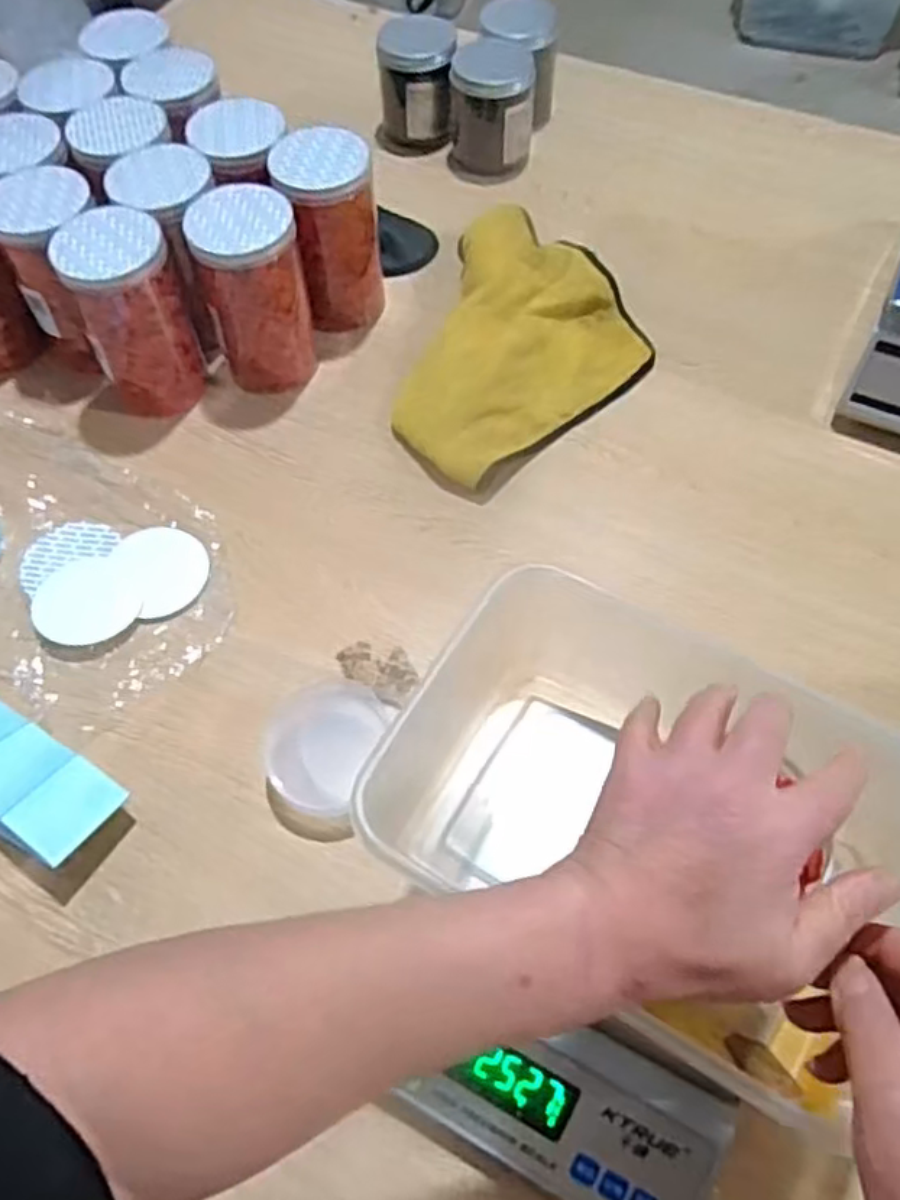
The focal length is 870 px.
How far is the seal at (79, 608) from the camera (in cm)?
66.8
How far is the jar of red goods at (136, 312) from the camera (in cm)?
72.3
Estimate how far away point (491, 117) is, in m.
0.872
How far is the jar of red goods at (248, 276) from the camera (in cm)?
73.7
